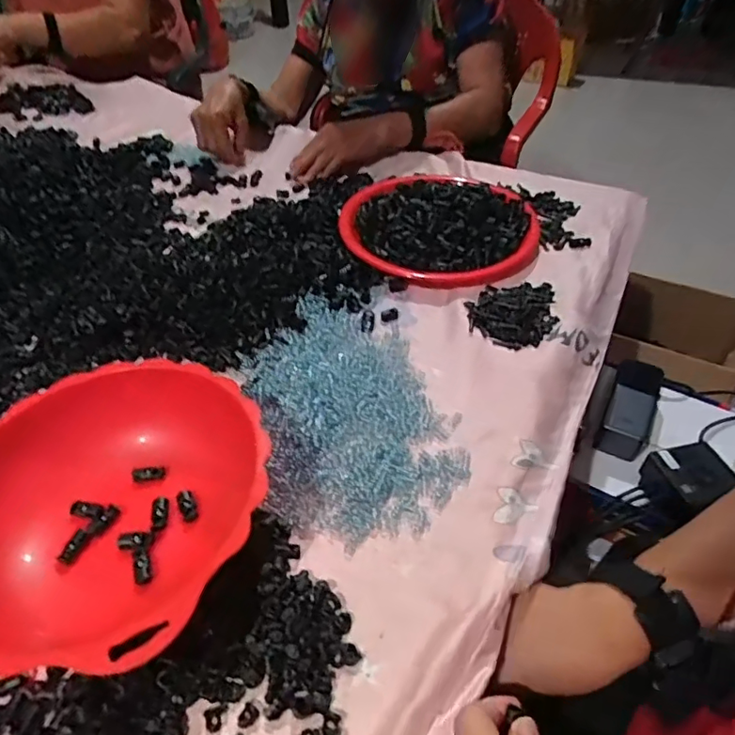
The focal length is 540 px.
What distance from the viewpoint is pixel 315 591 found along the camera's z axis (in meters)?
0.40

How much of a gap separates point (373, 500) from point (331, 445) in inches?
2.61

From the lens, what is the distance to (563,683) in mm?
383

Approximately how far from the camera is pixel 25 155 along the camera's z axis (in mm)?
790

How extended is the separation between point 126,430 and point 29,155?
56.4 centimetres

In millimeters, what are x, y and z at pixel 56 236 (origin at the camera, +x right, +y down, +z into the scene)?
(-409, -173, 714)

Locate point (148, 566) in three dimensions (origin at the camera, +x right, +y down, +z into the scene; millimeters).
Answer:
(-168, 153, 417)

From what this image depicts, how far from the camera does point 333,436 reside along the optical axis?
0.49 meters

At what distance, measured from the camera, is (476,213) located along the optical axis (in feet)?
2.32

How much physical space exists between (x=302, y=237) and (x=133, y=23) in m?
0.83

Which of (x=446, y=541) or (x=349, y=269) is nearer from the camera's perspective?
(x=446, y=541)

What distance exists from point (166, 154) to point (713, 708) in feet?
3.34

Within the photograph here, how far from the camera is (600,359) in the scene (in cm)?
60.0

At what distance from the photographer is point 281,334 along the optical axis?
0.59 m

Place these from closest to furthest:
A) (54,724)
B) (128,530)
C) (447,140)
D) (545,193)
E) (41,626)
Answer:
(54,724) → (41,626) → (128,530) → (545,193) → (447,140)

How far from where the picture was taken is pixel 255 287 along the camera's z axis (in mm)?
613

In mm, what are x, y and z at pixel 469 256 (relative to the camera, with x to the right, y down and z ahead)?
(125, -137, 666)

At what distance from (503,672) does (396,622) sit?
0.280ft

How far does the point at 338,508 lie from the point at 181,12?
1.49 meters

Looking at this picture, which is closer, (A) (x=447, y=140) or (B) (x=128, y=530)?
(B) (x=128, y=530)

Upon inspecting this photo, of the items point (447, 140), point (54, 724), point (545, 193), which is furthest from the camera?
point (447, 140)

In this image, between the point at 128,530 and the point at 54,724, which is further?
the point at 128,530

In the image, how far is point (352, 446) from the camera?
19.19 inches
